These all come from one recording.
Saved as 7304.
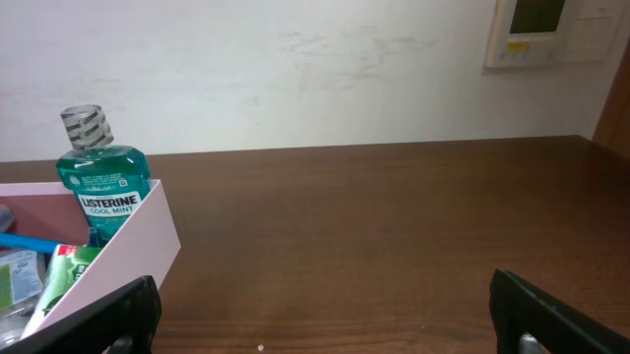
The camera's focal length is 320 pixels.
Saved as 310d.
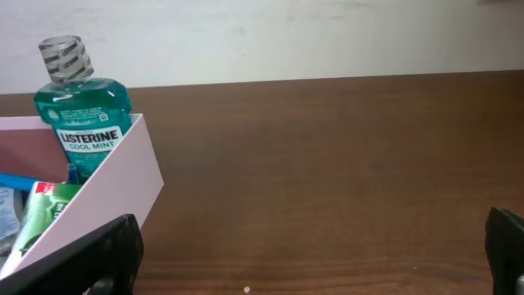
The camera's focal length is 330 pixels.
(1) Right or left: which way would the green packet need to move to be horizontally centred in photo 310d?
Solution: Right
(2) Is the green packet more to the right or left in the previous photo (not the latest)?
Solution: Left
